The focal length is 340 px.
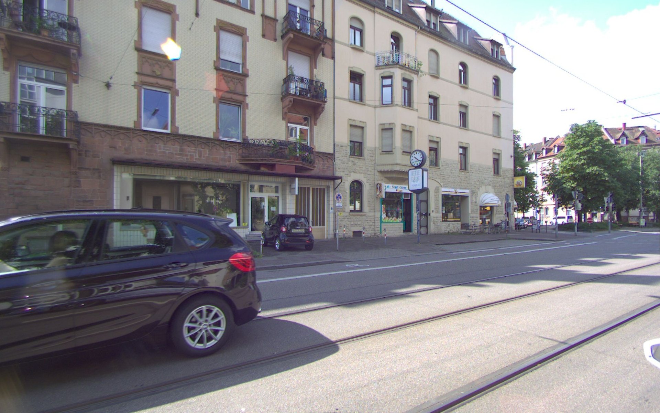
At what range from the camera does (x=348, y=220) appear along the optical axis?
71.0 ft

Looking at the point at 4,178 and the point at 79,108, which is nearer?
the point at 4,178

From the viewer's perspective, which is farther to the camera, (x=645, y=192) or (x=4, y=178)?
(x=645, y=192)

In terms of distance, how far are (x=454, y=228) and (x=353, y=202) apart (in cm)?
876

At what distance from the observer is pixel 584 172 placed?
1739 inches

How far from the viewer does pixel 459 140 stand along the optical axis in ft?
93.5

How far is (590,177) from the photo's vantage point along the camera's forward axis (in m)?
42.3

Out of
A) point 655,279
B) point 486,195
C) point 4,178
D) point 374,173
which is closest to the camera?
point 655,279

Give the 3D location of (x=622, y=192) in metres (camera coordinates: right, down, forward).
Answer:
(41.67, -2.30, 48.63)

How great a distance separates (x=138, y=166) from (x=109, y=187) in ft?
4.73

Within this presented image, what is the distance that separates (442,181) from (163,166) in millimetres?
20210

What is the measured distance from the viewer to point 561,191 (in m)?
44.1

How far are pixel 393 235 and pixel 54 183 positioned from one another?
17.4 metres

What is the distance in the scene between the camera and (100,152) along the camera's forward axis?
47.2 feet

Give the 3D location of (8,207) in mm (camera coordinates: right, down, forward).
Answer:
(-12194, -43, 12722)

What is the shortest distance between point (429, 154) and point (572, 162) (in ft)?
80.4

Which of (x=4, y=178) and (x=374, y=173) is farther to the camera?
(x=374, y=173)

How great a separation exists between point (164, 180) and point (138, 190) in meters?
3.75

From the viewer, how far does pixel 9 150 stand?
502 inches

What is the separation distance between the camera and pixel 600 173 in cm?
4080

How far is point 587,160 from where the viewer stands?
4248cm

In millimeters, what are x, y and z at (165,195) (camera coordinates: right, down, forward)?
(-7765, -609, 15710)

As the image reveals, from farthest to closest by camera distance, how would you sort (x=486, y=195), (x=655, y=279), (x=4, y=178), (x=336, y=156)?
1. (x=486, y=195)
2. (x=336, y=156)
3. (x=4, y=178)
4. (x=655, y=279)
